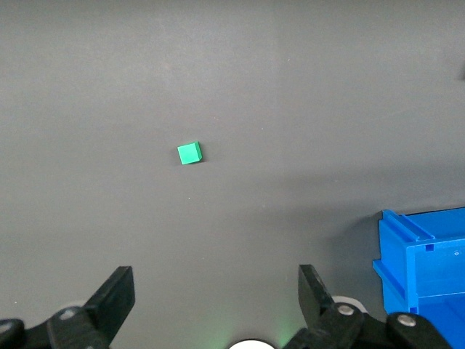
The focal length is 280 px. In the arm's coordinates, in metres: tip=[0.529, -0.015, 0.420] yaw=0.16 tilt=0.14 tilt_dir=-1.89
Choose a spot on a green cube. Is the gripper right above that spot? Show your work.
Green cube: at (189, 152)
Where the gripper would land: (243, 162)
Gap right in the image ≈ -0.103 m
Gap up in the image ≈ 0.028 m
Image right, in the arm's axes = (cos(yaw), sin(yaw)) = (cos(0.16), sin(0.16)) = (0.987, 0.159)
Image up, in the arm's axes = (-sin(yaw), cos(yaw)) = (-0.159, 0.987)
Move = gap right × image right + gap up × image up = -0.103 × (0.987, 0.159) + 0.028 × (-0.159, 0.987) = (-0.106, 0.011) m
Target = tip + move = (0.529, -0.015) + (-0.106, 0.011) = (0.423, -0.004) m
Length of the move = √((-0.106)² + 0.011²) = 0.107 m
Lined up (within 0.02 m)? 0.107 ≥ 0.02, so no
